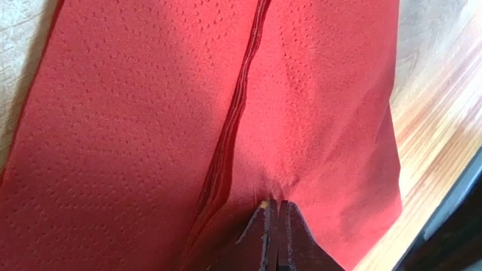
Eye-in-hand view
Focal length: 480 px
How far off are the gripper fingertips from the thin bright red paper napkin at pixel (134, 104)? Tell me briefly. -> The thin bright red paper napkin at pixel (134, 104) lies roughly 2.6 inches from the fingertips.
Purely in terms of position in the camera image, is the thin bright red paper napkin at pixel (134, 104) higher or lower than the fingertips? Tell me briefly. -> In the camera image, the thin bright red paper napkin at pixel (134, 104) appears higher than the fingertips.
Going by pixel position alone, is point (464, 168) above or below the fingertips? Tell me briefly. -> Point (464, 168) appears above the fingertips in the shot.
